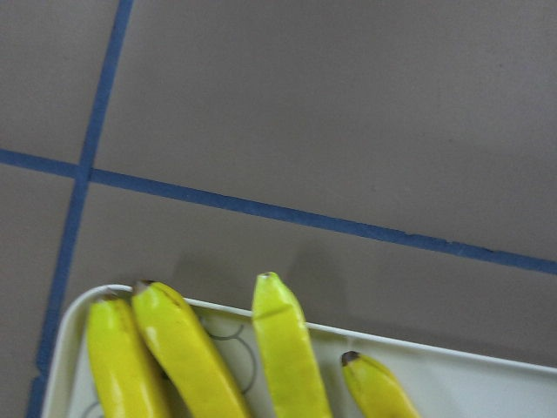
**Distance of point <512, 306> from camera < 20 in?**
Yes

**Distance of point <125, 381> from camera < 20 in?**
Yes

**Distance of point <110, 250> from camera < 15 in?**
Yes

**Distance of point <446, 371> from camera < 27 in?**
Yes

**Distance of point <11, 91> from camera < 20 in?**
Yes

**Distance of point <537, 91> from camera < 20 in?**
Yes

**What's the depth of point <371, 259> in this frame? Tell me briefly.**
11.5 in from the camera.

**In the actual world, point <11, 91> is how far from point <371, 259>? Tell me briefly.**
Looks like 11.2 in.

